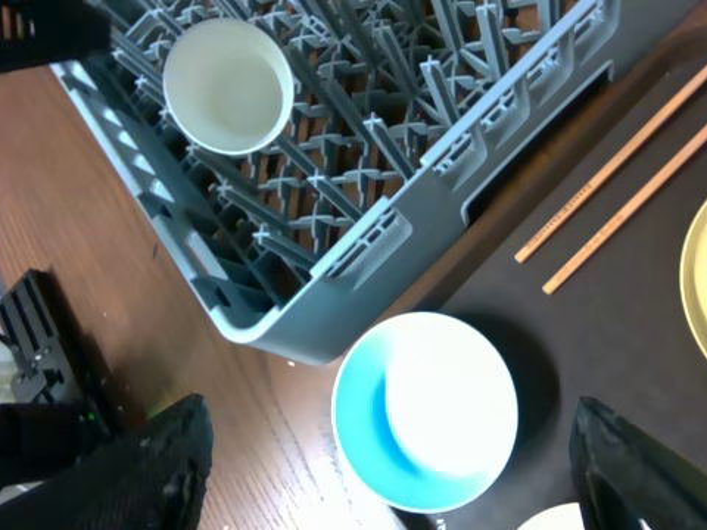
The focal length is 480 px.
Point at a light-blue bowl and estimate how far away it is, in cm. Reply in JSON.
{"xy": [426, 405], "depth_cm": 33.8}
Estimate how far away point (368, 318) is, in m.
0.364
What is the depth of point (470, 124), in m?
0.281
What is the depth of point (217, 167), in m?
0.390
